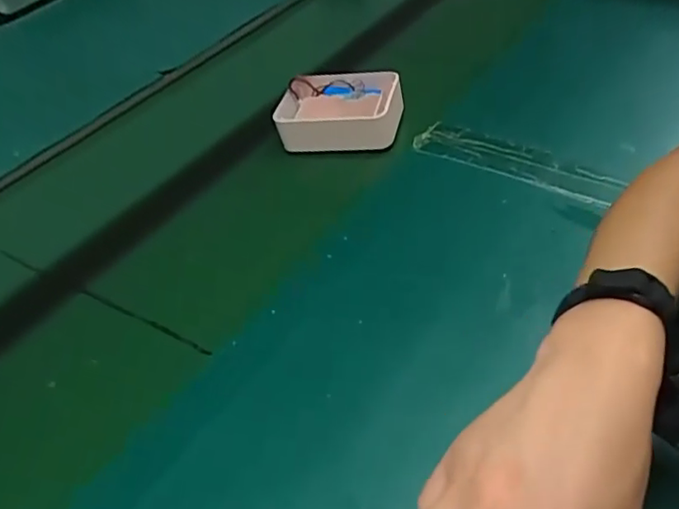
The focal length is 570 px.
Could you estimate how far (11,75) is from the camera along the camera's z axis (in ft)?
3.123

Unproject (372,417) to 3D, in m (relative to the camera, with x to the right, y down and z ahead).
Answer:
(0.025, 0.117, 0.395)

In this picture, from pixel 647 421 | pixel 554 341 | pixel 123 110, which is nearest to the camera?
pixel 647 421

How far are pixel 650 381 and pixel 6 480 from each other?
0.446m

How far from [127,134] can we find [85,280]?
13.86 inches

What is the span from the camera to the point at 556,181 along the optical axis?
52.2 cm

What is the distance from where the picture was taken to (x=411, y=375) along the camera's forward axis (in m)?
0.412

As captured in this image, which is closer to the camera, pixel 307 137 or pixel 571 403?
pixel 571 403

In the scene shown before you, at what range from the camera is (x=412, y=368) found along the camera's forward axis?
0.417 meters

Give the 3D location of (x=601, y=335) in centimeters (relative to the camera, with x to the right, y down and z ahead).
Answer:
(12.6, 3.9, 25.4)

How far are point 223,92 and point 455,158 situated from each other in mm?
1096

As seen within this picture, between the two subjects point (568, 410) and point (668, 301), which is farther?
point (668, 301)

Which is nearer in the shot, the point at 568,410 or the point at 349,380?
the point at 568,410

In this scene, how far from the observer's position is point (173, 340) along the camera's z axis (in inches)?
19.42

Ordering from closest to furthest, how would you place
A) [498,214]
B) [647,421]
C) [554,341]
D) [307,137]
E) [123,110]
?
1. [647,421]
2. [554,341]
3. [498,214]
4. [307,137]
5. [123,110]

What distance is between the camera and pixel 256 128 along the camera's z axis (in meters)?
0.645

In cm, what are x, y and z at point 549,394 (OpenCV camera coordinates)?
(9.6, 6.4, 24.2)

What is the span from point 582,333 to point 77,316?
0.435 m

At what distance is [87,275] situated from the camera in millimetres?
574

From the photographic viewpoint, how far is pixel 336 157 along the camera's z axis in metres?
0.645

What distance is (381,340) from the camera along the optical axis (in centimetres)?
44.2

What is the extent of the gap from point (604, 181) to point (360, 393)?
0.308m

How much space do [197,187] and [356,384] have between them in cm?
31.0
